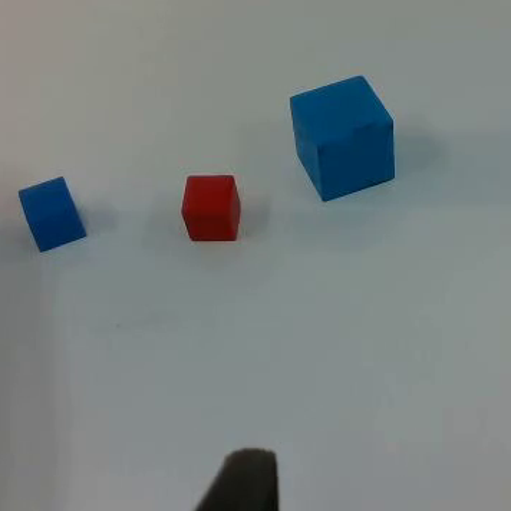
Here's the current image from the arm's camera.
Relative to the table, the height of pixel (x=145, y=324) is 0 mm.
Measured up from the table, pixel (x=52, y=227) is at 15 mm.
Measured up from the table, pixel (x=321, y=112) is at 49 mm.
